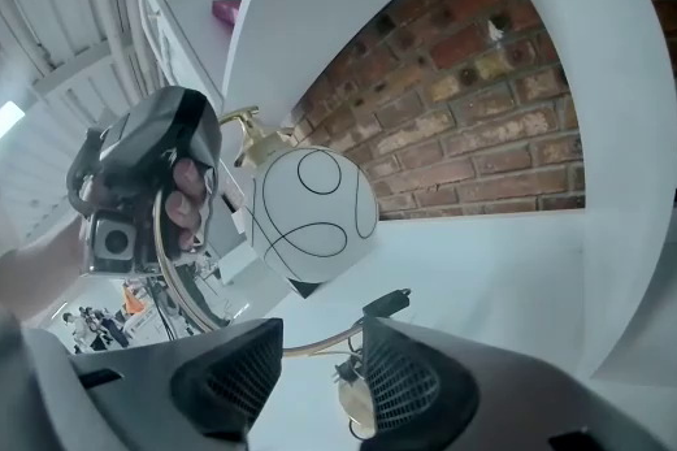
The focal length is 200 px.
Query: Determine whether the white globe near (311, 209) is narrower than 7 inches. Reply YES or NO.
Result: YES.
